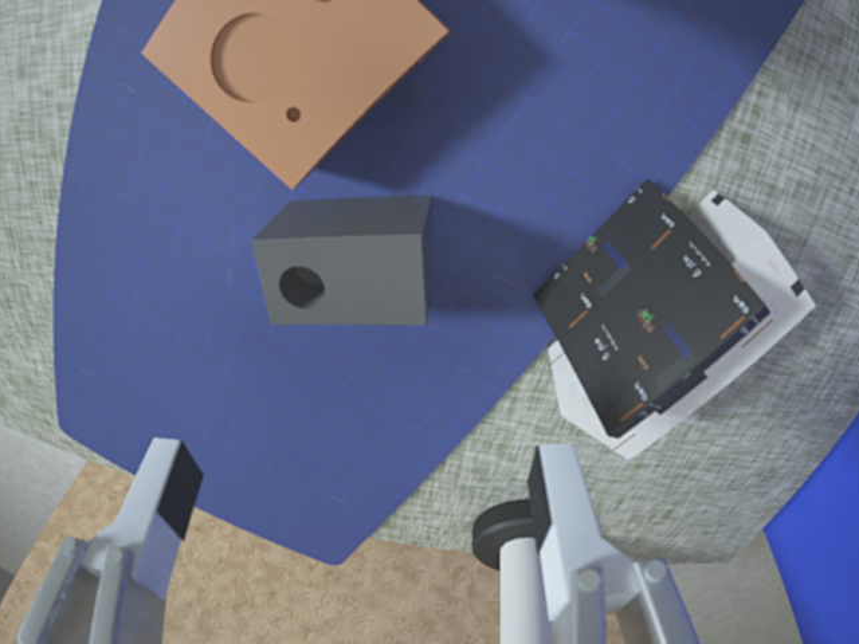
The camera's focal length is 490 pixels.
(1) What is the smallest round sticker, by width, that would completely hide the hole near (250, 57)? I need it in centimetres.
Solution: roughly 4.0 centimeters
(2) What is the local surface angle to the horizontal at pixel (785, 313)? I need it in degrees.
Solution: roughly 0 degrees
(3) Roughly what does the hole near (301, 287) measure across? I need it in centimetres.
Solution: roughly 2.2 centimeters
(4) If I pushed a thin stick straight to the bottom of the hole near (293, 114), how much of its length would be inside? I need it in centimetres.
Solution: roughly 0.6 centimeters
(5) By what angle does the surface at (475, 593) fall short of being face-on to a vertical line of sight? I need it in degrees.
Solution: roughly 90 degrees
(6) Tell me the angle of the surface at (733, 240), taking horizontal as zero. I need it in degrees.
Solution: roughly 90 degrees
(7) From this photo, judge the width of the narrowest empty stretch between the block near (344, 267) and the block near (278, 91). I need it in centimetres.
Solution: roughly 1.6 centimeters
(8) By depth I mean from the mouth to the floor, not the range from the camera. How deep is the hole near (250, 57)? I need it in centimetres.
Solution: roughly 0.3 centimeters
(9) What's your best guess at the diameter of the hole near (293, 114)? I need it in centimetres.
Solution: roughly 0.7 centimeters
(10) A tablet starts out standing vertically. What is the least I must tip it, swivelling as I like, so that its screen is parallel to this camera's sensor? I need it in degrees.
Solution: roughly 57 degrees
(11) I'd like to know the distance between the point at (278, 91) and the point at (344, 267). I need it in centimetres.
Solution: roughly 8.2 centimeters
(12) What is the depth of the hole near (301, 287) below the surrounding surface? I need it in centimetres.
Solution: roughly 2.3 centimeters
